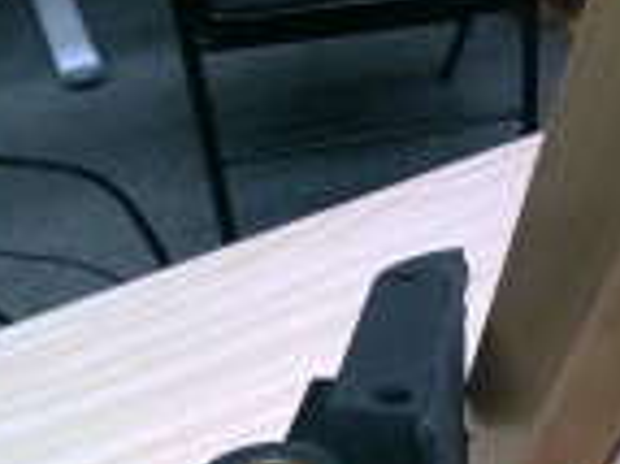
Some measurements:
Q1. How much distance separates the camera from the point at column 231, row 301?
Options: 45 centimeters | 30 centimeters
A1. 45 centimeters

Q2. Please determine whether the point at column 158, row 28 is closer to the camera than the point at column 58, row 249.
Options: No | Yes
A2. No

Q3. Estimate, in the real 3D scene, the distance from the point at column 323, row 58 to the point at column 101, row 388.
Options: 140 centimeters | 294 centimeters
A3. 140 centimeters

